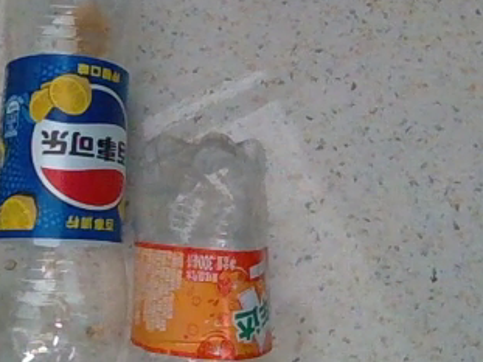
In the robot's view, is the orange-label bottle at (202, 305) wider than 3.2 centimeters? yes
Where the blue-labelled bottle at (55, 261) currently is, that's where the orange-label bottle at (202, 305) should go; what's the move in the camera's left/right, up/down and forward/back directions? 5.7 centimeters left, 1.5 centimeters up and 0.7 centimeters forward
